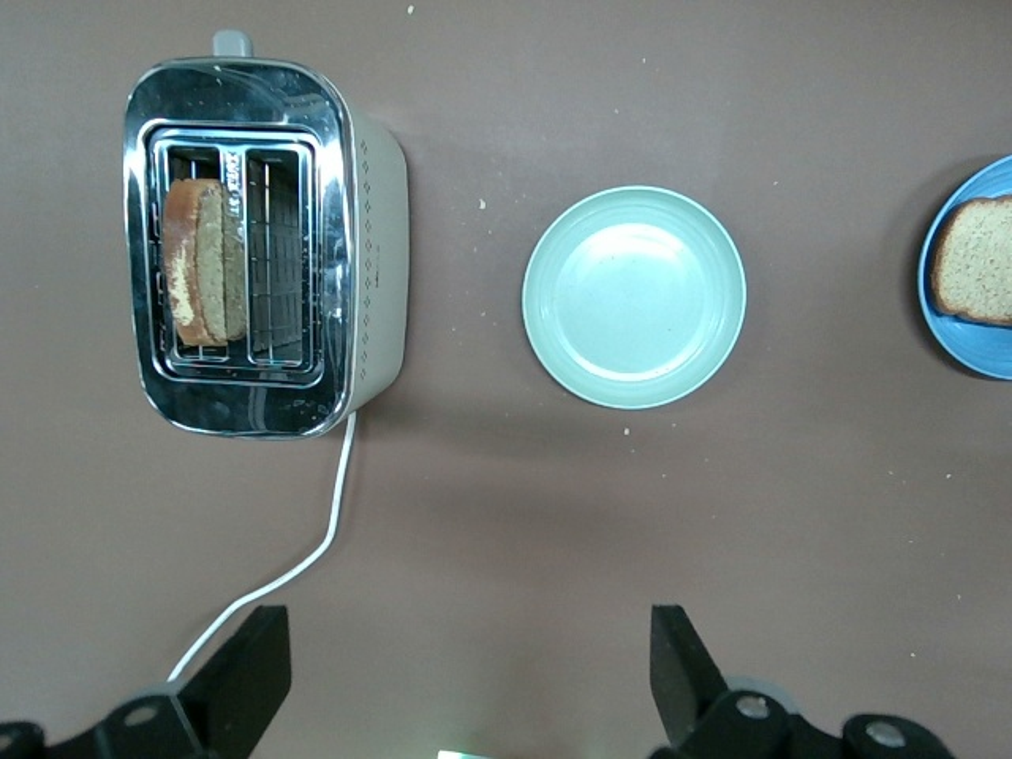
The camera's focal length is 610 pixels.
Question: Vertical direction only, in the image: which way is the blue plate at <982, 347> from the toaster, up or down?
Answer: down

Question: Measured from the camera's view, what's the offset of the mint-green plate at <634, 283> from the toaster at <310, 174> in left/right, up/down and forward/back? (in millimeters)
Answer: 241 mm right, then 41 mm down, then 173 mm forward

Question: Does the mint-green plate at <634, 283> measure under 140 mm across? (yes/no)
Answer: no

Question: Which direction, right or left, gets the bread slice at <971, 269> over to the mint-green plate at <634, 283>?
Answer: left

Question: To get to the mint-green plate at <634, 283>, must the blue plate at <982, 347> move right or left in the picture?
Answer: left

